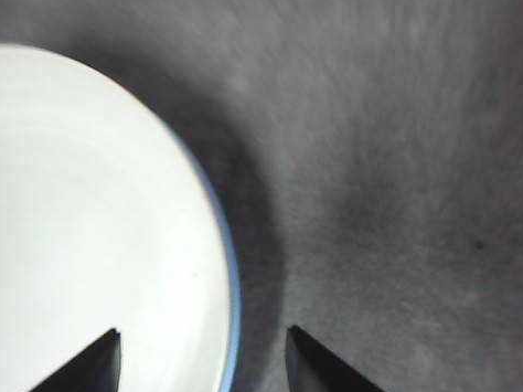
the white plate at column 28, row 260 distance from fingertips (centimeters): 13.2
